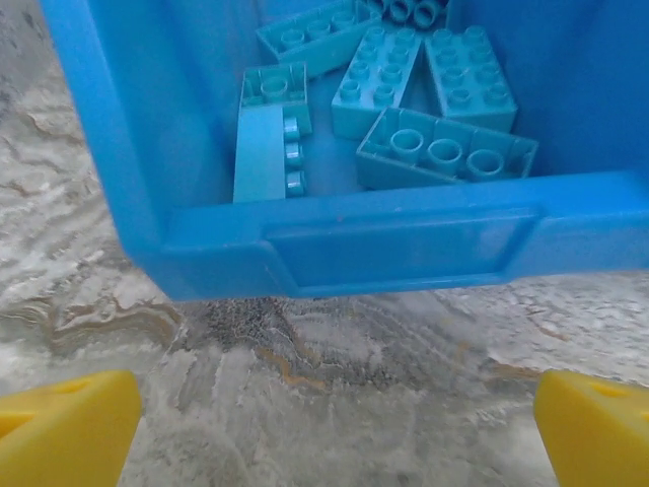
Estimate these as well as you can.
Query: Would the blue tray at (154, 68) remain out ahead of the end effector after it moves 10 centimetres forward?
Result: No.
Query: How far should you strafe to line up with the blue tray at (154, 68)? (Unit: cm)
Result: Maybe 5.1 centimetres to the left.
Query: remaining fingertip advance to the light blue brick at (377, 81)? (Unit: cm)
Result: 13.8 centimetres ahead.
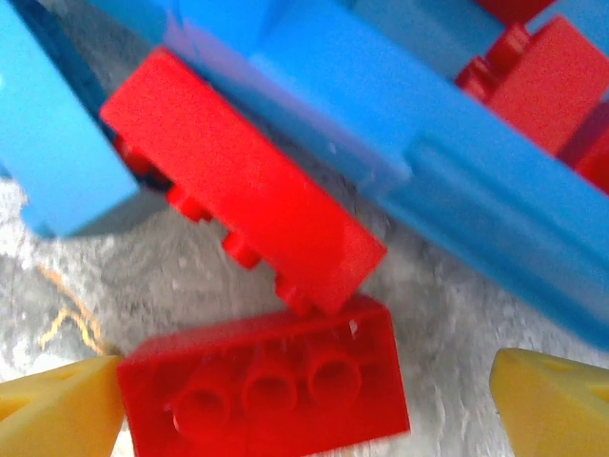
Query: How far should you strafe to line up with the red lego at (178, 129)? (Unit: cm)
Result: Maybe 2.7 centimetres to the left.
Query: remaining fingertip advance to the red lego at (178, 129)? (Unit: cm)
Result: 0.8 centimetres ahead.
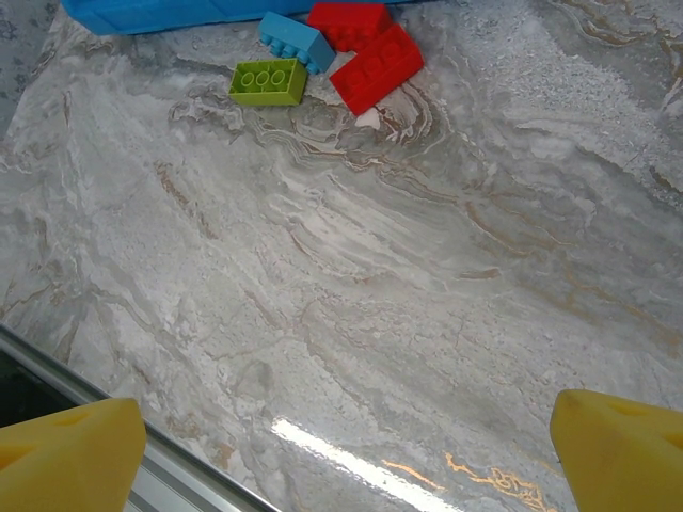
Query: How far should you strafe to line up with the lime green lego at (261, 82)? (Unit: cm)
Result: Maybe 6.8 centimetres to the left.
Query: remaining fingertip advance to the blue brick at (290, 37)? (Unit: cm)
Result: 30.8 centimetres ahead.
